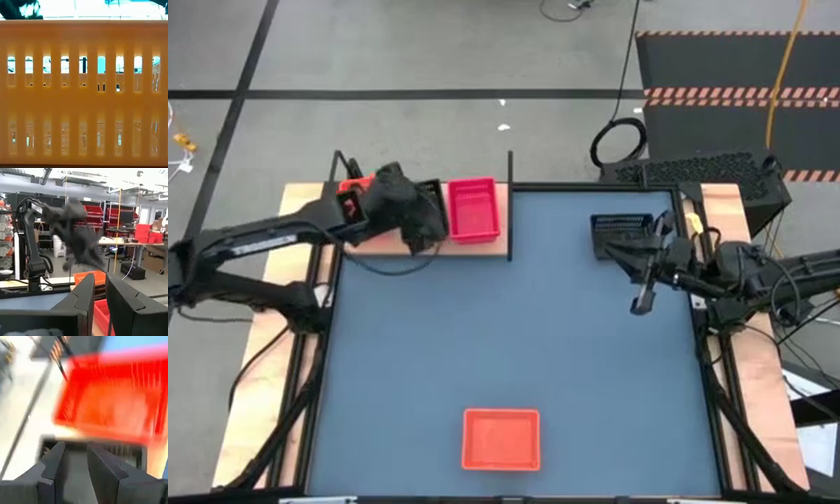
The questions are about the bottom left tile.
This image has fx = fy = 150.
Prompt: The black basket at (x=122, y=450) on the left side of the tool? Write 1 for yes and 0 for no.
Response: 0

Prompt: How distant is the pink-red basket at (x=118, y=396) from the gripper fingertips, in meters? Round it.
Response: Roughly 0.17 meters.

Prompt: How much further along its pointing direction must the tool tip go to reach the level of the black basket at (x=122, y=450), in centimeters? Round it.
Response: Roughly 6 centimeters.

